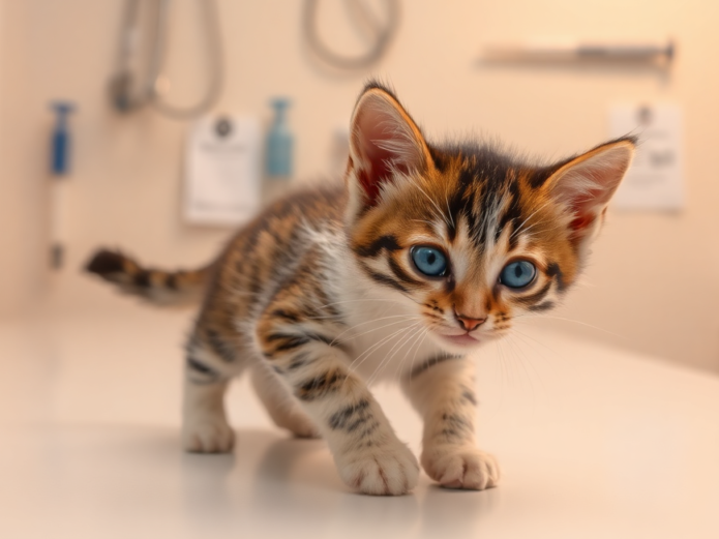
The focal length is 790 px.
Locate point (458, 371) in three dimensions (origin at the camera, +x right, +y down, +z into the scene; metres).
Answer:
(0.10, 0.10, 0.80)

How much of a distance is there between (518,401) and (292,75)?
1591mm

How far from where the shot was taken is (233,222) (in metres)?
2.44

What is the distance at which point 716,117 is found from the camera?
2.48 metres

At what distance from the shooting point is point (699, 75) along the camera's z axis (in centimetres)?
247

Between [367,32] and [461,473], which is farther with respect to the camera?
[367,32]

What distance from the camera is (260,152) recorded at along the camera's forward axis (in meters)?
2.45

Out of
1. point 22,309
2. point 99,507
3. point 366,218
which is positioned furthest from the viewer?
point 22,309

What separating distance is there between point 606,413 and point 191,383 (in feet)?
1.78

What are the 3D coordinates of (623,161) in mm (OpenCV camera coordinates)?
(235, -96, 700)

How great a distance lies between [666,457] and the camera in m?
0.80

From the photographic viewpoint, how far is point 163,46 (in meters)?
2.39

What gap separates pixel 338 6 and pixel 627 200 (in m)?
1.08

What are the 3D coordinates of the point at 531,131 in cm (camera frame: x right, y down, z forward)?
(54, -43, 246)

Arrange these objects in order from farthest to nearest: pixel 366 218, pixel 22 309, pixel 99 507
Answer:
pixel 22 309
pixel 366 218
pixel 99 507

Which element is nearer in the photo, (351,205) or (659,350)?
(351,205)

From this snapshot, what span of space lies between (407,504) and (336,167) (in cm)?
193

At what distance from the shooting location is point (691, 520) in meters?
0.59

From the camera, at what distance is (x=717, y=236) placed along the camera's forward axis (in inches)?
97.0

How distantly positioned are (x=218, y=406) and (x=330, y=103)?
5.70 feet

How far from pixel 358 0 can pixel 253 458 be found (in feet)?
6.33

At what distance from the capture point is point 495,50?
96.1 inches

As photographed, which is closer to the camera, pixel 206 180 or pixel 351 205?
pixel 351 205
